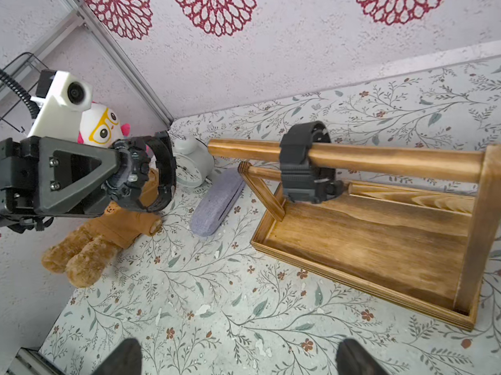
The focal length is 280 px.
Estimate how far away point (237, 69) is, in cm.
73.9
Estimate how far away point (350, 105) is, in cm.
58.4
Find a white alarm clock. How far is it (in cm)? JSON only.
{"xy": [191, 154], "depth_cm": 59.5}
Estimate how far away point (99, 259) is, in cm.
58.8
